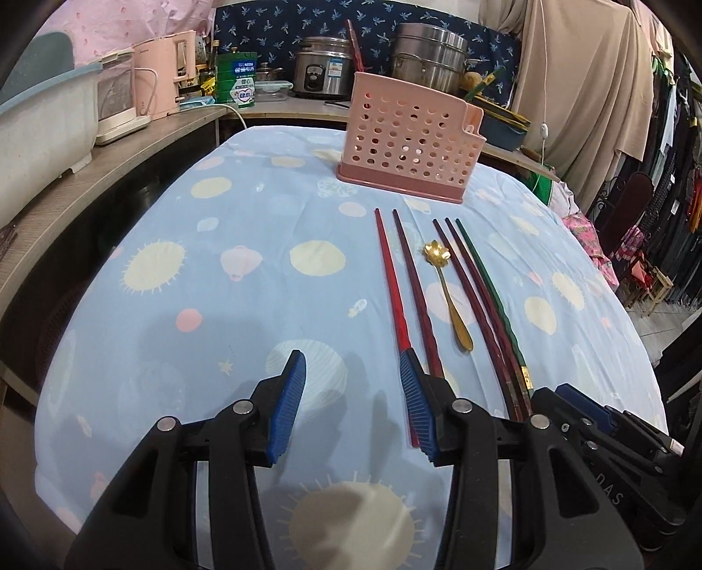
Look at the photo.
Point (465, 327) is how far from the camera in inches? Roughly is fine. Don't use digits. eight inches
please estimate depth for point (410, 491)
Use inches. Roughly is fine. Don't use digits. four inches
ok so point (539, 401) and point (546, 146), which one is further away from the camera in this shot point (546, 146)
